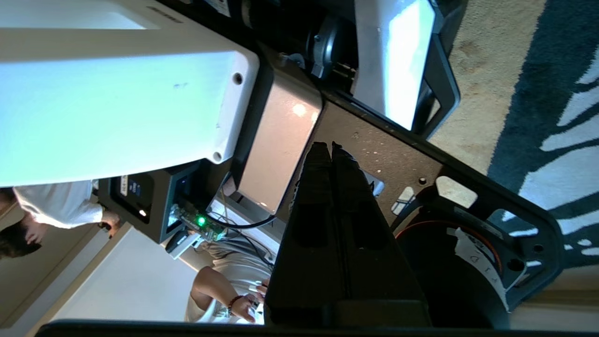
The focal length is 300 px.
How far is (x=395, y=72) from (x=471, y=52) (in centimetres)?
30.5

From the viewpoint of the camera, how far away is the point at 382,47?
0.343 meters

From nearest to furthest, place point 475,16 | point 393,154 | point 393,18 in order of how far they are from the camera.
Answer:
1. point 393,154
2. point 393,18
3. point 475,16

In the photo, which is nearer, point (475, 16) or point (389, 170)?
point (389, 170)

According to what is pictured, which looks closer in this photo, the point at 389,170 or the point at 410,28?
the point at 389,170

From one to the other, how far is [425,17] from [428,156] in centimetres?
19.6

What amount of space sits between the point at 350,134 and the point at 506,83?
1.679 feet

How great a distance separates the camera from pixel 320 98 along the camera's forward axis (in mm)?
227

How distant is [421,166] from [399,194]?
0.027 meters

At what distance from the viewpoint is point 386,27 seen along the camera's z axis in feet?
1.076

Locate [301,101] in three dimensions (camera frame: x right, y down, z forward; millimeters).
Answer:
(1, -51, 231)

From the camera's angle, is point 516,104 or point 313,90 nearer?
point 313,90

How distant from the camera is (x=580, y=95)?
1.718ft

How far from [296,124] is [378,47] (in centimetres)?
17.5

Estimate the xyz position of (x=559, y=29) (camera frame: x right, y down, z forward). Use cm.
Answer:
(40.0, -21.4, 45.9)

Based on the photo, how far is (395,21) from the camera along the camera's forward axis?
32.3 cm

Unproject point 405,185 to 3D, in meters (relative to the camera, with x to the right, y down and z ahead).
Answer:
(0.080, 0.013, 0.227)

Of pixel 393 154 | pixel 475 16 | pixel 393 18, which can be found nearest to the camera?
pixel 393 154

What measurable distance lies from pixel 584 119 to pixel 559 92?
0.256 feet

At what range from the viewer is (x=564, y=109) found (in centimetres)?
55.6

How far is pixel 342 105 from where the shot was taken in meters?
0.227

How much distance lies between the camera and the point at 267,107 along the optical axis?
245 millimetres

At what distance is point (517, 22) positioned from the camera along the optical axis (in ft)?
1.575
